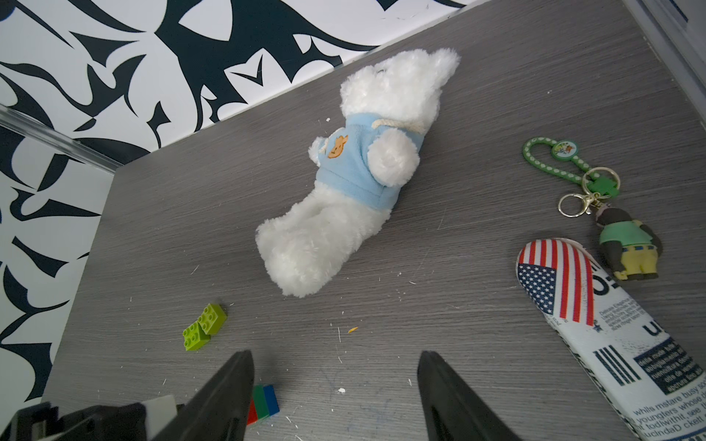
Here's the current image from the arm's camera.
Q1. Suppose the white teddy bear located at (351, 183) got nudged directly toward the keychain located at (626, 244). Would it move to the left or right in the image?
A1. right

Q2. A curtain drawn sideways across the camera's view hides the keychain located at (626, 244) sooner than the striped block located at (265, 400). Was it drawn from the right or left?
A2. right

Q3. Which word wrongly describes where the pouch located at (596, 332) is relative to the striped block located at (265, 400), left or right?
A3. left

Q4. If the two objects were actually the same size, which would look bigger in the image, the keychain located at (626, 244) or the striped block located at (265, 400)?
A4. the keychain

Q5. Scanning the photo from top to bottom, do you reach the striped block located at (265, 400) before the keychain located at (626, 244)?
A5. no

Q6. In a depth image where larger numbers mean farther from the camera, which would have the larger value, the striped block located at (265, 400) or the pouch located at (596, 332)?
A6. the striped block

